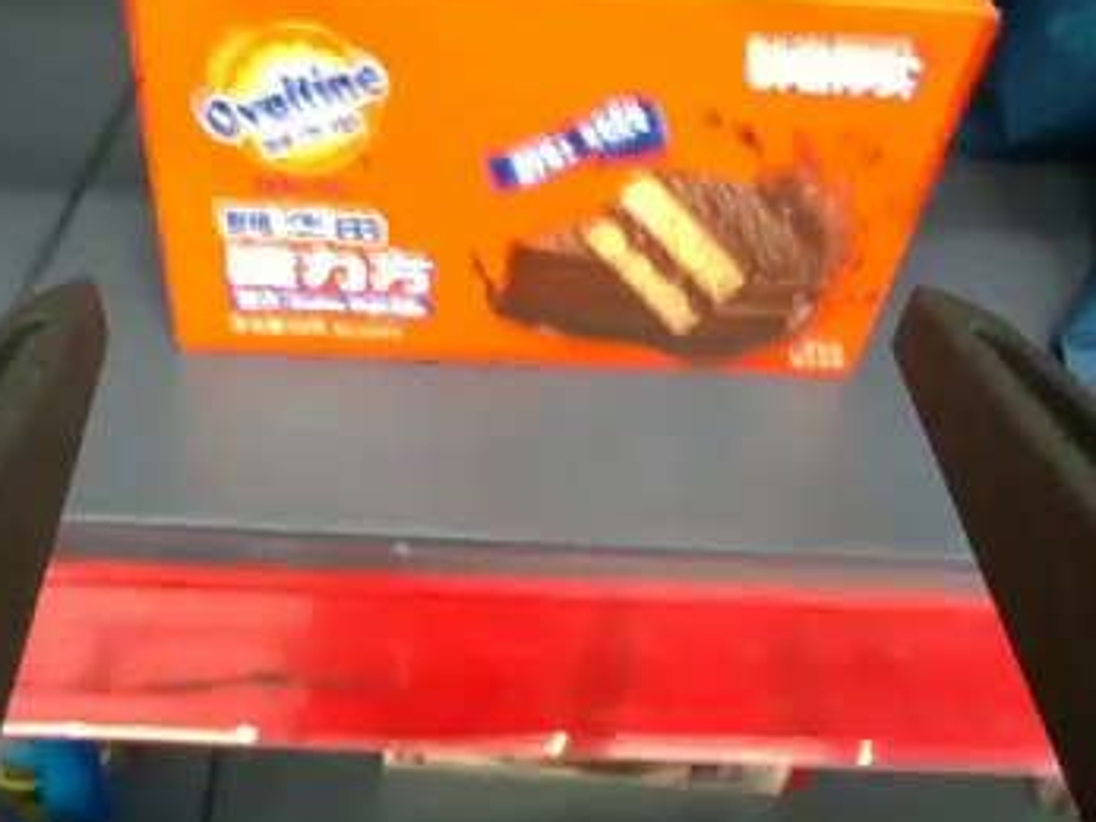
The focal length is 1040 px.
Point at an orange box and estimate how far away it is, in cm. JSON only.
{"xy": [548, 140], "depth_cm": 24.0}
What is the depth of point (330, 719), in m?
0.24
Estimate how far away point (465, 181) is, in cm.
24.7
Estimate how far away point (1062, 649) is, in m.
0.09
